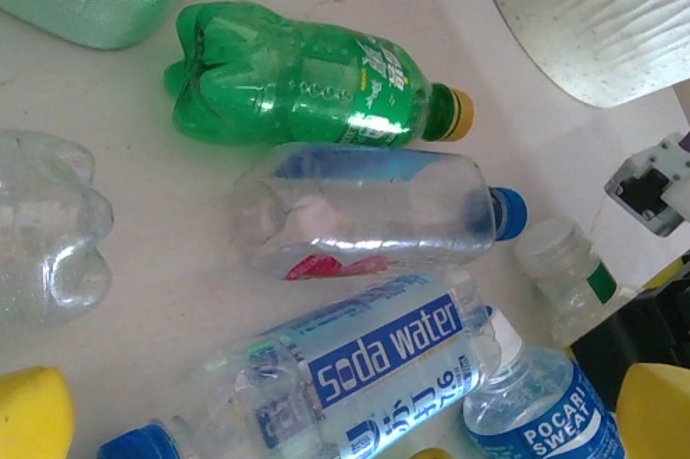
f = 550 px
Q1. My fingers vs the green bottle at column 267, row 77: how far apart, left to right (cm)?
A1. 2.9 cm left, approximately.

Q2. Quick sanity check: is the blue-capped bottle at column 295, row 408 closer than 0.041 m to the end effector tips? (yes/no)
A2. no

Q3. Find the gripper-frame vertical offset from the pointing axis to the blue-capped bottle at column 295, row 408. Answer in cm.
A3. It's 7.0 cm down.

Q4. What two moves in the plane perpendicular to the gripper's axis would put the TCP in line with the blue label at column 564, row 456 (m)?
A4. Go 0.100 m right and 0.139 m down.

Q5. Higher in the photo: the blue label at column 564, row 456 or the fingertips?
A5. The fingertips are higher in the photo.

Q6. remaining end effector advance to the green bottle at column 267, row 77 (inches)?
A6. Approximately 5.8 in.

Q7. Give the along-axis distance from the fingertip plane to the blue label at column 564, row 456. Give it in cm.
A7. Roughly 9.7 cm ahead of the tips.

